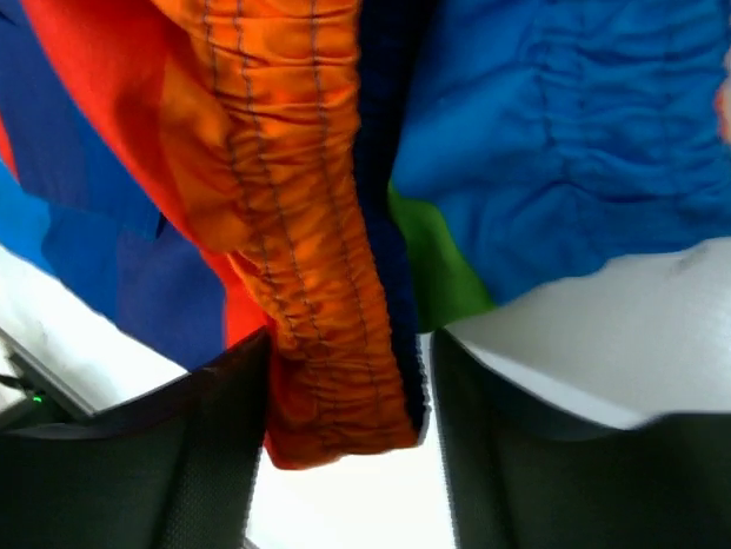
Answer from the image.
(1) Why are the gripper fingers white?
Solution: The gripper fingers are actually dark, close to black.
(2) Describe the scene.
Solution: Two dark gripper fingers are at the bottom of the view, with a bunched piece of orange and red fabric between them. More fabric in bright blue, navy and a little green spreads across the upper part of the view. Beneath it is a pale, whitish surface.
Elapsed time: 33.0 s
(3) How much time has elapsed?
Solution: 33.0 seconds
(4) What is the depth value of the point at (391,481)?
Solution: 21 cm
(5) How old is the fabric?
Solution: I can't tell the fabric's age from the photo.
(6) Would you say the point at (378,338) sits under 7.8 cm away from the camera? Answer yes or no.
Solution: No
